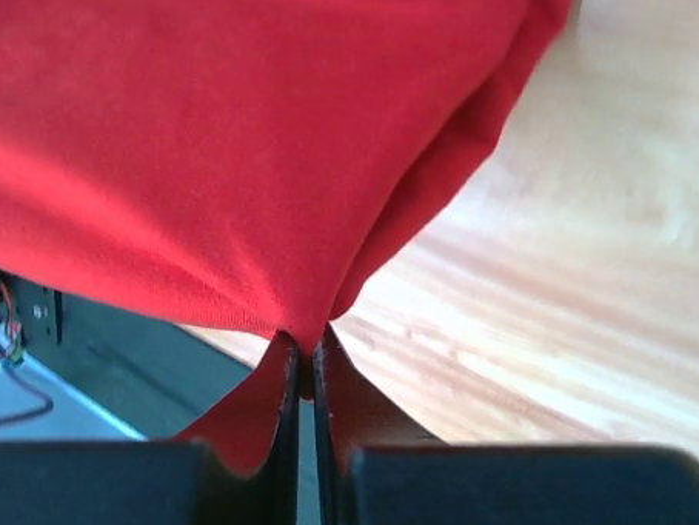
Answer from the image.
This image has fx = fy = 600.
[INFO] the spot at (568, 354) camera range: 264 mm
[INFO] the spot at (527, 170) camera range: 245 mm
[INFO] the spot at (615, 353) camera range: 254 mm
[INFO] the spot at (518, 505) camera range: 33 mm
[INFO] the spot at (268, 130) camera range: 189 mm
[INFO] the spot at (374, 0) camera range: 225 mm
